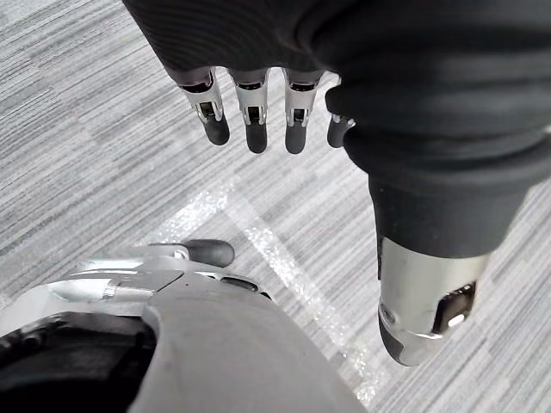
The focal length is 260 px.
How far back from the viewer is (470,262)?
0.230 feet

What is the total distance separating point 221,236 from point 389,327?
504 millimetres

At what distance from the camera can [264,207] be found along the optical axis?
0.59 m

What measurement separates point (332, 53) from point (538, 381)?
113.9 cm

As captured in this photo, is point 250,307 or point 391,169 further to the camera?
point 250,307

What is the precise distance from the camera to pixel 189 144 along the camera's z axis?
56.6 cm

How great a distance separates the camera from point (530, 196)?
0.79 m

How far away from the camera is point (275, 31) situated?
2.67 inches

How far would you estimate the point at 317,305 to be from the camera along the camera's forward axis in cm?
61.0

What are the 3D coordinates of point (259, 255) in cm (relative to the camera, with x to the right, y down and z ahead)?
(-5.3, 9.2, 58.5)

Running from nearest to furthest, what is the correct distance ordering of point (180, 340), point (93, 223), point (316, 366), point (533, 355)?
1. point (180, 340)
2. point (316, 366)
3. point (93, 223)
4. point (533, 355)

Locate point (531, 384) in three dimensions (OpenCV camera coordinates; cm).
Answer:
(72.2, 49.3, 74.2)

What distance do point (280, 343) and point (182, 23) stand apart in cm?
15.1

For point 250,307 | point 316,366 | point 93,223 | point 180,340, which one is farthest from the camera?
point 93,223

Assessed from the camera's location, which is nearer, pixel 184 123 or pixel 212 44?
pixel 212 44

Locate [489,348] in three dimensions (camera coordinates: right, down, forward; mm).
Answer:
(569, 371, 717)

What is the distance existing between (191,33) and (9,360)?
17.4 centimetres

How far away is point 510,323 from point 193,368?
0.97m

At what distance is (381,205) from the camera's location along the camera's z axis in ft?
0.24

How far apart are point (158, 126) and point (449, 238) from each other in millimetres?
609

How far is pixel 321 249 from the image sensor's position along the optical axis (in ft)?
2.04

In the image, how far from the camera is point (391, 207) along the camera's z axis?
0.233ft
